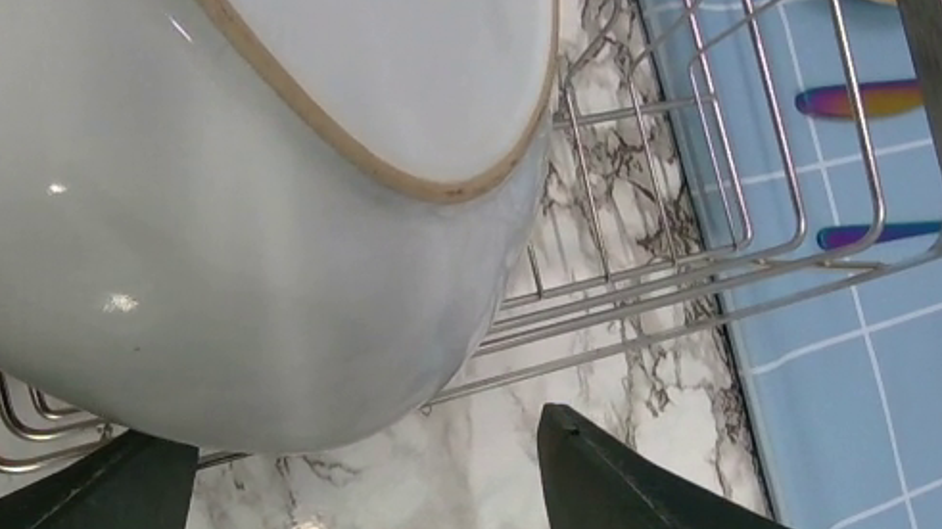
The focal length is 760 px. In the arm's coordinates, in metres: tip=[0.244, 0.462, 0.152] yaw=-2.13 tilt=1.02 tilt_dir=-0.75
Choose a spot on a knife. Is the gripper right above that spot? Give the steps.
Knife: pixel (885, 98)
Going straight down, the gripper lands at: (364, 423)
Offset right in the image ≈ 0.301 m
Offset up in the image ≈ 0.156 m
Image right, in the arm's axes = (cos(yaw), sin(yaw)) = (cos(-2.13), sin(-2.13)) = (-0.531, -0.848)
Image up, in the arm's axes = (-sin(yaw), cos(yaw)) = (0.848, -0.531)
Move = offset right · image right + offset up · image up = 0.301 · (-0.531, -0.848) + 0.156 · (0.848, -0.531) = (-0.028, -0.338) m
New position = tip + move = (0.244, 0.462) + (-0.028, -0.338) = (0.216, 0.124) m
Distance to move = √((-0.028)² + (-0.338)²) = 0.339 m
Lined up (within 0.02 m)? 0.339 ≥ 0.02, so no
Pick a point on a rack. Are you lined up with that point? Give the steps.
Rack: pixel (634, 296)
Going straight down, the gripper lands at: (364, 423)
Offset right in the image ≈ 0.154 m
Offset up in the image ≈ 0.052 m
Image right, in the arm's axes = (cos(yaw), sin(yaw)) = (cos(-2.13), sin(-2.13)) = (-0.531, -0.848)
Image up, in the arm's axes = (-sin(yaw), cos(yaw)) = (0.848, -0.531)
Move = offset right · image right + offset up · image up = 0.154 · (-0.531, -0.848) + 0.052 · (0.848, -0.531) = (-0.038, -0.158) m
New position = tip + move = (0.244, 0.462) + (-0.038, -0.158) = (0.206, 0.304) m
Distance to move = √((-0.038)² + (-0.158)²) = 0.163 m
Lined up (within 0.02 m)? 0.163 ≥ 0.02, so no
